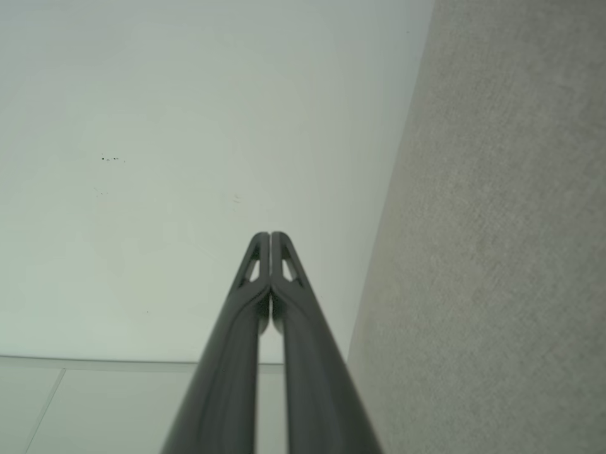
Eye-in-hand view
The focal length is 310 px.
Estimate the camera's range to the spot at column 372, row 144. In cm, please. Roughly 54.9cm.
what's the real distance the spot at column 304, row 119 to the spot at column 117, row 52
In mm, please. I'd say 314mm.
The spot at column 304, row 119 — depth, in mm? 520mm from the camera.
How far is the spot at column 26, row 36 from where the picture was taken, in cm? It's about 41.1cm away.
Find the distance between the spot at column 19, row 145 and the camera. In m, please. It's about 0.475m away.
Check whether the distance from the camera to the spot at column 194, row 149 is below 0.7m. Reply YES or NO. YES.
